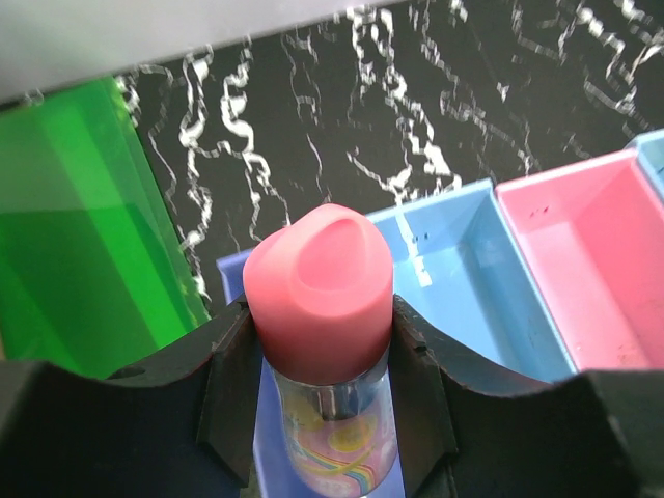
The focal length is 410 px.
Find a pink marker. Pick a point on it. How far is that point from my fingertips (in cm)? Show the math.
Where the fingertips would meet: pixel (328, 305), depth ~ 14.9 cm
Pink marker: pixel (319, 275), depth ~ 10.7 cm
Forward = object depth - fingertip depth = 10.7 - 14.9 = -4.2 cm
Right of the fingertips ~ -0.2 cm
Down from the fingertips ~ -1.3 cm
Straight-line distance = sqrt(forward**2 + right**2 + down**2) = sqrt((-4.2)**2 + (-0.2)**2 + (-1.3)**2) = 4.4 cm
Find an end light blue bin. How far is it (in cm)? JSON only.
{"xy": [462, 274], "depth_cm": 26.7}
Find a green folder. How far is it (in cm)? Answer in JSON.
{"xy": [98, 287], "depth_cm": 30.0}
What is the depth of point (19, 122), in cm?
37.2
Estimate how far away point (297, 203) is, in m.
0.309
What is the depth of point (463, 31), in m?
0.350
